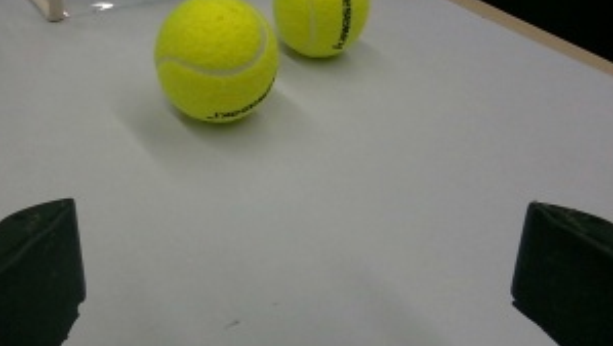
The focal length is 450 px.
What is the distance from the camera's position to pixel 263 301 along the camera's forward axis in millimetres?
176

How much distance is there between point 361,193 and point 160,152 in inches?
4.19

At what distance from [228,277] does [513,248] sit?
0.457 ft

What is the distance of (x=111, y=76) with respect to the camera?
268mm

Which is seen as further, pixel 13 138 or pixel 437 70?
pixel 437 70

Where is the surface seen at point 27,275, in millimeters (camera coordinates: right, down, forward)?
(-42, 16, 63)

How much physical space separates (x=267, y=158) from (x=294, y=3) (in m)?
0.11

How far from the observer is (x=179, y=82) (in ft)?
0.71

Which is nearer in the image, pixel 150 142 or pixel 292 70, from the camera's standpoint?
pixel 150 142

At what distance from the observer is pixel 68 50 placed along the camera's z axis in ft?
0.92

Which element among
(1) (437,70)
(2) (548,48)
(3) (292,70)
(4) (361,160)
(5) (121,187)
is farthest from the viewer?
(2) (548,48)

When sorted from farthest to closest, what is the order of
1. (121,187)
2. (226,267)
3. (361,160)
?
(361,160)
(121,187)
(226,267)

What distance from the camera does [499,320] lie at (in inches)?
7.60

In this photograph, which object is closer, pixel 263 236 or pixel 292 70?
pixel 263 236

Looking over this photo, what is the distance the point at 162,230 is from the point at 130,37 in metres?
0.18

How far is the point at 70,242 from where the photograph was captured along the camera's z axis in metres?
0.07

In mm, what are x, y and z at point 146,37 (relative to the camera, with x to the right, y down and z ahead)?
(-114, -96, 309)

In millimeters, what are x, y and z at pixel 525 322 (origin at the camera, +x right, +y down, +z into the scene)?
(91, 63, 195)

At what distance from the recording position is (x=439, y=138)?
0.28 m

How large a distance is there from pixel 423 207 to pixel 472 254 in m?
0.03

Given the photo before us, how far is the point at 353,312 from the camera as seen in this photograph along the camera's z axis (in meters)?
0.18

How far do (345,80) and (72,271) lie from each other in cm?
26.0

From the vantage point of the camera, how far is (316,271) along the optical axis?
0.631 feet
